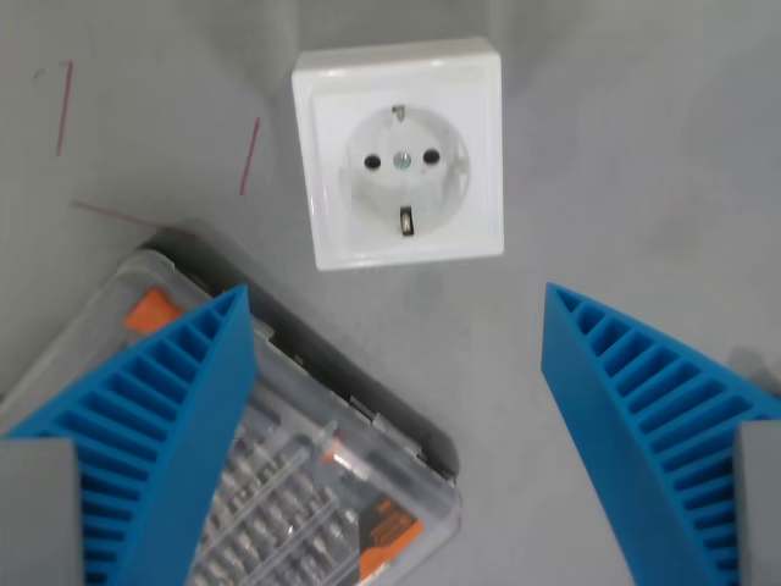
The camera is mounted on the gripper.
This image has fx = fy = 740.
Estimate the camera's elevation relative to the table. 10.5 inches
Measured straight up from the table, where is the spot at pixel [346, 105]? 1.9 inches
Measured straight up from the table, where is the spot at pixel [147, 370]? 6.4 inches
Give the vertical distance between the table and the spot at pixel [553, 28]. 0.0 inches
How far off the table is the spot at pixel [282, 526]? 0.8 inches
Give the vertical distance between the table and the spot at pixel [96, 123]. 0.0 inches
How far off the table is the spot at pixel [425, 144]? 1.3 inches
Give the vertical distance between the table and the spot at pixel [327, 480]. 0.8 inches
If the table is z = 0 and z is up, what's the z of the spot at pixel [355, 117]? 1.9 inches
